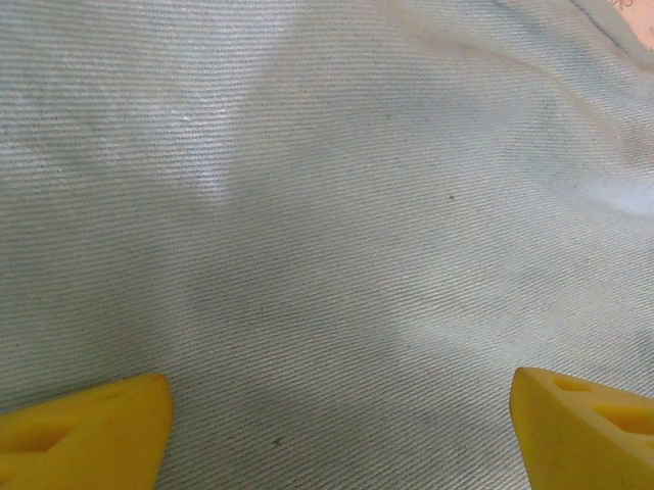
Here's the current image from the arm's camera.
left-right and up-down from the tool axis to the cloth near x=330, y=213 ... Left by 0.002 metres, up by 0.026 metres
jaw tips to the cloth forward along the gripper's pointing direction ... 0.047 metres
